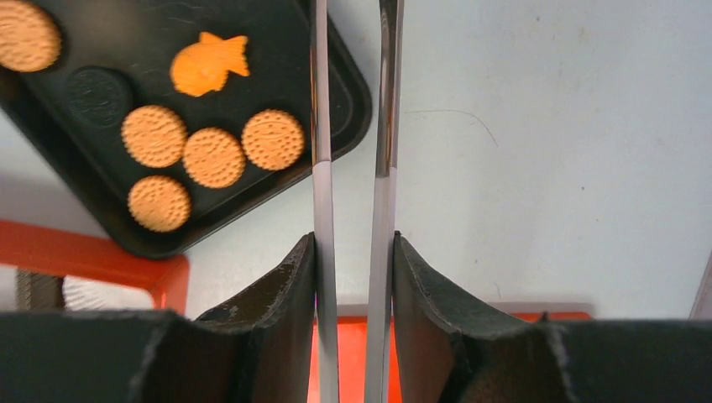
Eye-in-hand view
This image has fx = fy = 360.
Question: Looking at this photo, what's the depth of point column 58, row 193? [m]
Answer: Its depth is about 0.304 m.

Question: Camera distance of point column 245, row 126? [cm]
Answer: Its depth is about 29.4 cm.

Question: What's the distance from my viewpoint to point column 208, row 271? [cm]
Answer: About 33.0 cm.

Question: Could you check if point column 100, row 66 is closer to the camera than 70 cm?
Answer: yes

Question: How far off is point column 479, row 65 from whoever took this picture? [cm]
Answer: Depth: 29.0 cm.

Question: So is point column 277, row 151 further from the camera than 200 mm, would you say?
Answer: yes

